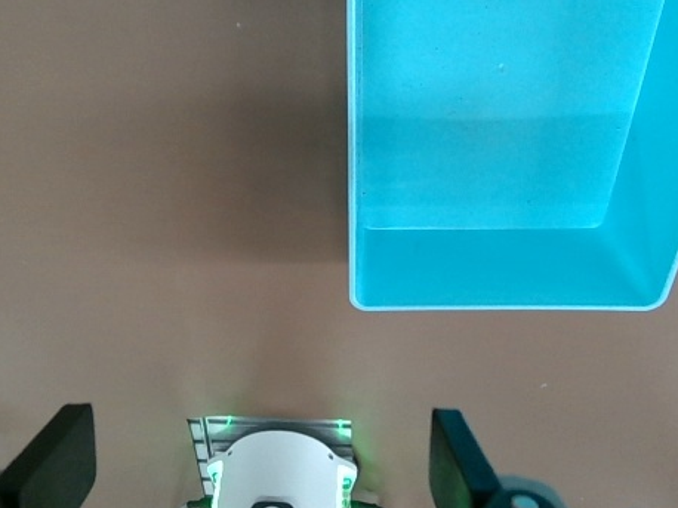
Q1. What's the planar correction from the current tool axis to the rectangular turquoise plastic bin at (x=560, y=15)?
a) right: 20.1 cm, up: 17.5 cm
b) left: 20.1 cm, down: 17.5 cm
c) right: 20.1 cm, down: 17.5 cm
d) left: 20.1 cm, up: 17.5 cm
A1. a)

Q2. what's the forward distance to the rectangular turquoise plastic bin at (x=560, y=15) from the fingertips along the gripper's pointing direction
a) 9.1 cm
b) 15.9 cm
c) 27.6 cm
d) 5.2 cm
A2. c)

